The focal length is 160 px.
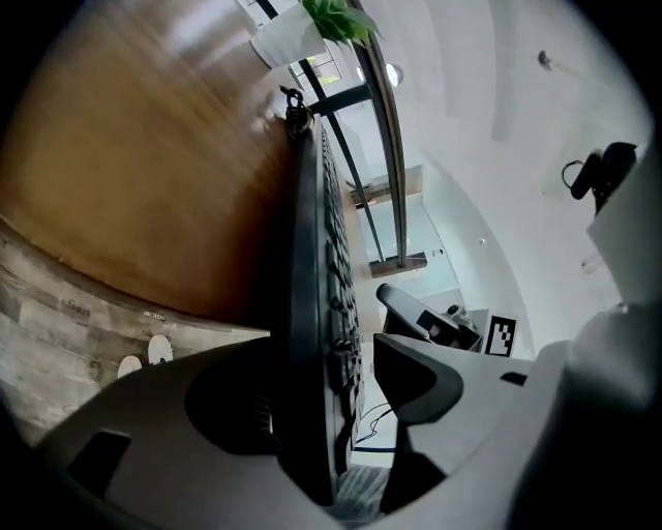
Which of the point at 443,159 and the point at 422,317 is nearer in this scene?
the point at 422,317

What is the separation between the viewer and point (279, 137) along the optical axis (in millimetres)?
142

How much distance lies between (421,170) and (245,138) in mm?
4306

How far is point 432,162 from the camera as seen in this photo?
7.453 feet

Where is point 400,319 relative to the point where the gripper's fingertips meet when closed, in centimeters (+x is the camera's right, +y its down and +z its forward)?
(7.0, 1.2, 5.0)

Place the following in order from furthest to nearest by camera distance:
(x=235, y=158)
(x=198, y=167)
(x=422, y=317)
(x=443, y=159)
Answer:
1. (x=443, y=159)
2. (x=422, y=317)
3. (x=235, y=158)
4. (x=198, y=167)

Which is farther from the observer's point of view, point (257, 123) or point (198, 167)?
point (257, 123)

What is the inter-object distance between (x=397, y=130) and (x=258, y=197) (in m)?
0.70

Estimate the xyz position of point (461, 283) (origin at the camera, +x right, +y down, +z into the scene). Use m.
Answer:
(3.087, 0.528, 3.027)

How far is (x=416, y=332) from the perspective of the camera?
149 millimetres

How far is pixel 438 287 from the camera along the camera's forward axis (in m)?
3.26

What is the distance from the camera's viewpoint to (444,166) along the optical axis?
6.724 feet

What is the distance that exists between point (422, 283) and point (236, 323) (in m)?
4.08

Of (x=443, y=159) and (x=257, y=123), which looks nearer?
(x=257, y=123)

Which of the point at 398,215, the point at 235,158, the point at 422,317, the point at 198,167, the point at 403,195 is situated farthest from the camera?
the point at 398,215

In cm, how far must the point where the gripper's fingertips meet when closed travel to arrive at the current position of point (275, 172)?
14.3

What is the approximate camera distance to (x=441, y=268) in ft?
10.99

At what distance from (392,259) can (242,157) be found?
172.3cm

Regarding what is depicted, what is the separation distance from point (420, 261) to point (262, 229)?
1.93 metres

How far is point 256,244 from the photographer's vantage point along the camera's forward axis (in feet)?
0.28

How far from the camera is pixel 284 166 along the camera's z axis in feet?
0.47

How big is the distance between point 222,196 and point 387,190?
9.143 ft

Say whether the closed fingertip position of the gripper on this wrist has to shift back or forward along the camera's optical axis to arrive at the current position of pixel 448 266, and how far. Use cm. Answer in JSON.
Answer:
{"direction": "forward", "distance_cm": 317.8}

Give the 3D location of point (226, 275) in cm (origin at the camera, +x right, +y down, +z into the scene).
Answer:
(-4.8, 0.7, 6.4)

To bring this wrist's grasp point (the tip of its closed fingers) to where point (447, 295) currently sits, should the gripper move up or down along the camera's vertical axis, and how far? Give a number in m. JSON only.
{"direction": "down", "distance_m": 0.763}

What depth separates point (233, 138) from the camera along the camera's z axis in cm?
8.0

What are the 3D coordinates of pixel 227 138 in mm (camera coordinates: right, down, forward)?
(-68, -81, 75)
